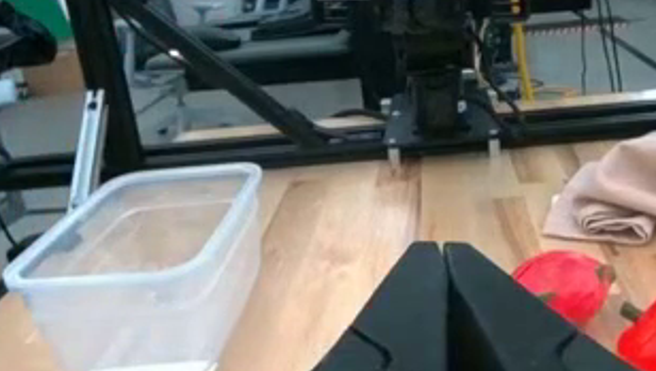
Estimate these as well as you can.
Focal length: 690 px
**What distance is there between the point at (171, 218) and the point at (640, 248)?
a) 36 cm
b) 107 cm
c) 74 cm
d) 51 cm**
a)

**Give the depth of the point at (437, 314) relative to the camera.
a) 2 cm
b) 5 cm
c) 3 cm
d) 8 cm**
d)

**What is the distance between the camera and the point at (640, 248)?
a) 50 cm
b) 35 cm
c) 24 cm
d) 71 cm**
a)

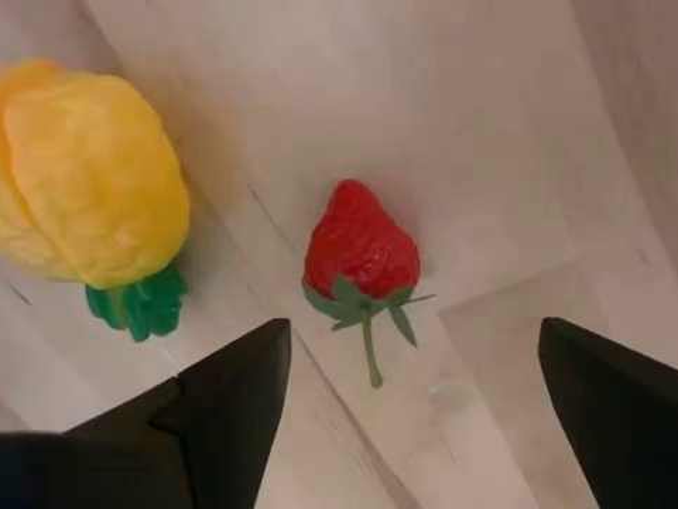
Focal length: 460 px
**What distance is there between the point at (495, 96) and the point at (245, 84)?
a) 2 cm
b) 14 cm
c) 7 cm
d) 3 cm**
c)

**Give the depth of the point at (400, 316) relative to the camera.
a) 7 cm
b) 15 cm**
b)

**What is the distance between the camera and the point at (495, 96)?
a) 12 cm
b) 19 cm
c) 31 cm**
a)

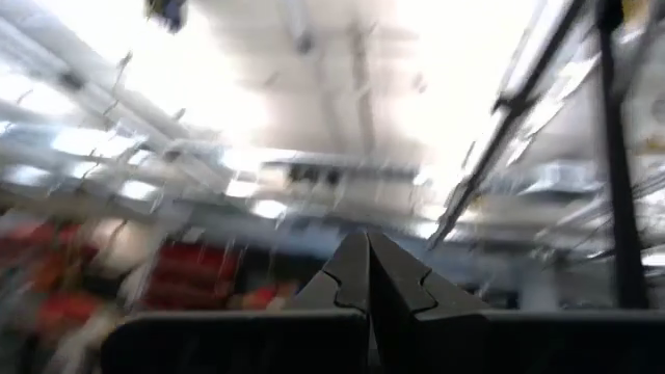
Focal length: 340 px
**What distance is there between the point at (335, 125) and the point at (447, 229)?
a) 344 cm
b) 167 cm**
b)

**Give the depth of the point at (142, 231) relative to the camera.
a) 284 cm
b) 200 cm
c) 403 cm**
c)

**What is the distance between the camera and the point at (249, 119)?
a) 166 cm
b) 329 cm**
b)

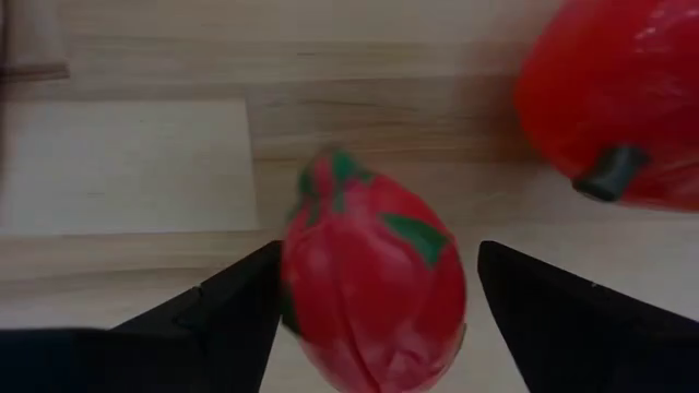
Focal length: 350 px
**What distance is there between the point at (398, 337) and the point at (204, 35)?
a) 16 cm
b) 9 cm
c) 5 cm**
b)

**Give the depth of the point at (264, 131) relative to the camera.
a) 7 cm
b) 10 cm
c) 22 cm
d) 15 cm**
b)

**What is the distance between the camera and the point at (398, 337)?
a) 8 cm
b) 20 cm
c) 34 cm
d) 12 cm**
a)

